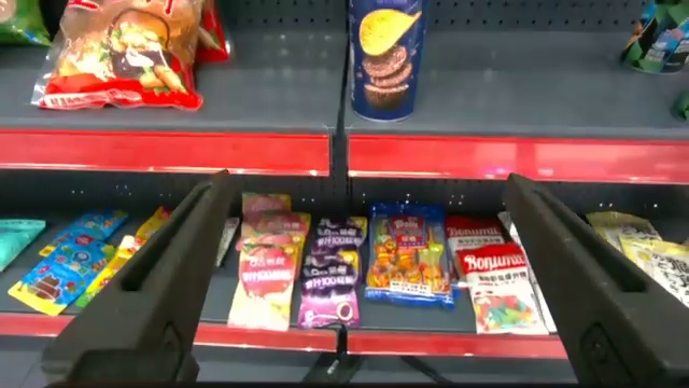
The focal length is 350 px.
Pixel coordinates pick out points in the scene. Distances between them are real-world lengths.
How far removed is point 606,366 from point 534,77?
1.407 feet

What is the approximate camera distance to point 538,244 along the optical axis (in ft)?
0.35

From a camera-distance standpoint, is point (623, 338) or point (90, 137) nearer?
point (623, 338)

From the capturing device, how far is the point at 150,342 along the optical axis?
7.2cm

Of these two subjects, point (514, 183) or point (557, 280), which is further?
point (514, 183)

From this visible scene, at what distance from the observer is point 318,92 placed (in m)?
0.40

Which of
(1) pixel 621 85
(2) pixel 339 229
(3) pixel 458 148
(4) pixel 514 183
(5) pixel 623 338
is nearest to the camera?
(5) pixel 623 338

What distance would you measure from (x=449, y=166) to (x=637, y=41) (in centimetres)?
32.1

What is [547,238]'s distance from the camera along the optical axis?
0.10m

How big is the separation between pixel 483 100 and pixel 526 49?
18.7 cm

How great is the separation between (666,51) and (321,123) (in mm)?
416

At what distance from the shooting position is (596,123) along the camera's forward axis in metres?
0.34

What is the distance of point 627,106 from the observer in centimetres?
36.6

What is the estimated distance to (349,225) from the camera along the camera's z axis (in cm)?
76.0

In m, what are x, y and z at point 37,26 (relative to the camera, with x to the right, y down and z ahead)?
(-0.444, -0.254, 0.516)

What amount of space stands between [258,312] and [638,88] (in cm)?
63.1

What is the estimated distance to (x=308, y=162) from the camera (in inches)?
13.63

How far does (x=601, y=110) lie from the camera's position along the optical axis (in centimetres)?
35.8

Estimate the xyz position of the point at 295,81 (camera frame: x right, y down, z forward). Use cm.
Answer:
(-5.5, -14.1, 41.9)

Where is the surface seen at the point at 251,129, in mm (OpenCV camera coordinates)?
(-87, -68, 341)

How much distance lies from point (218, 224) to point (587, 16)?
64.8 cm

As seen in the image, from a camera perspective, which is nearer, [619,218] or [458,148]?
[458,148]

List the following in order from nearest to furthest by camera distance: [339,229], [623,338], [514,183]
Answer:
[623,338], [514,183], [339,229]
